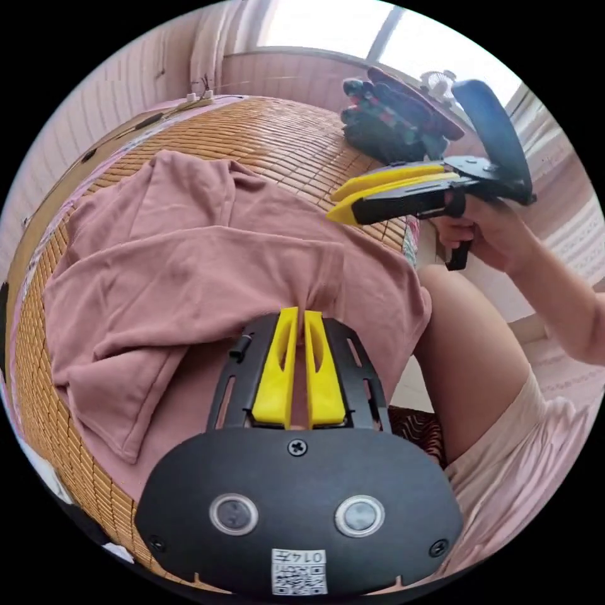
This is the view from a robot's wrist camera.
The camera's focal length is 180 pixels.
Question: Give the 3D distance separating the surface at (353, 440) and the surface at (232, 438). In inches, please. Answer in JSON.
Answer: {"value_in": 1.5}

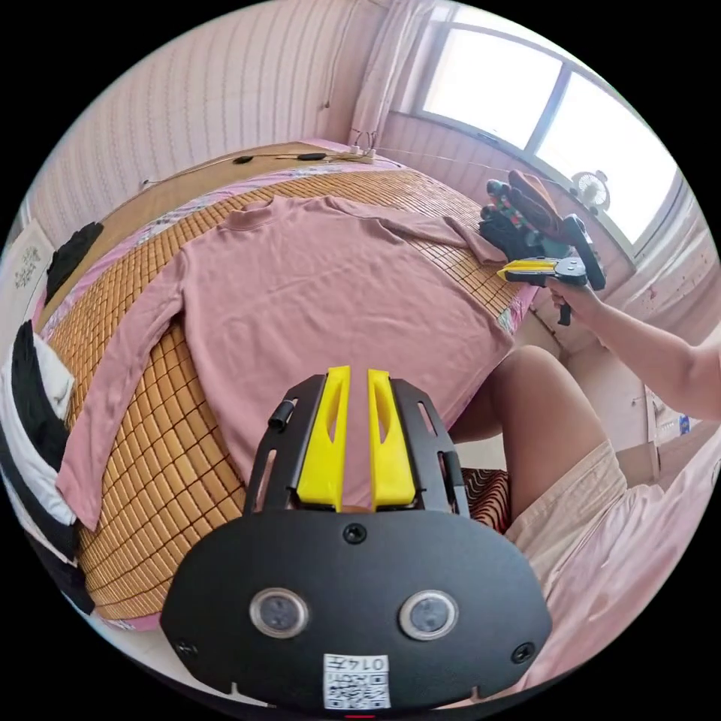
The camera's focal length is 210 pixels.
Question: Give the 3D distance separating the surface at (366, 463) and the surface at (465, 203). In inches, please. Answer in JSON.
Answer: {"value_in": 41.7}

